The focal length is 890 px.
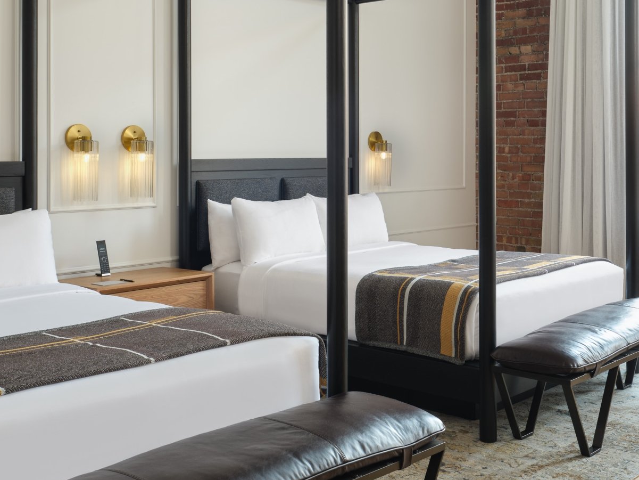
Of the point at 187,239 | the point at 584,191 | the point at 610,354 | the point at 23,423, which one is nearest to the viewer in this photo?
the point at 23,423

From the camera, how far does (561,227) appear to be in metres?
6.41

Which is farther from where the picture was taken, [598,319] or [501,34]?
[501,34]

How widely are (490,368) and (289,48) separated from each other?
102 inches

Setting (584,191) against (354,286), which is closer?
(354,286)

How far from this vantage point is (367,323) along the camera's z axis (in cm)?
410

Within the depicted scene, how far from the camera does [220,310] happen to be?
473 cm

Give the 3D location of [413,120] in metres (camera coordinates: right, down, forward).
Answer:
(0.69, -0.88, 6.44)

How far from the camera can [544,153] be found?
6595 millimetres

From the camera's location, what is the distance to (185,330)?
2930mm

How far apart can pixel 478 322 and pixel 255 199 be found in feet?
5.93

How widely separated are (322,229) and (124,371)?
8.62 feet

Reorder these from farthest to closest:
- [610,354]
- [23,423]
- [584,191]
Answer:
[584,191]
[610,354]
[23,423]

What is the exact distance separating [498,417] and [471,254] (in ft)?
3.58

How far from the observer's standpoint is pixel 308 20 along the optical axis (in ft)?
18.3

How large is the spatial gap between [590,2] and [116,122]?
3.51 m

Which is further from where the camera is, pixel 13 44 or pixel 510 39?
pixel 510 39

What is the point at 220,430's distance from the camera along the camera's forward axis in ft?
7.71

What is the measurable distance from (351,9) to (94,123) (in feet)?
7.08

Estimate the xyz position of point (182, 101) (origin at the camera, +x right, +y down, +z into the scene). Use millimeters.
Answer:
(-738, -744, 4718)

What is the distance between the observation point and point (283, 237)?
4.74 m

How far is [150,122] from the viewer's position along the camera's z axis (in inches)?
185

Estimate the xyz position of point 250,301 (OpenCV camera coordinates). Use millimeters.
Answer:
(-344, 302, 4504)
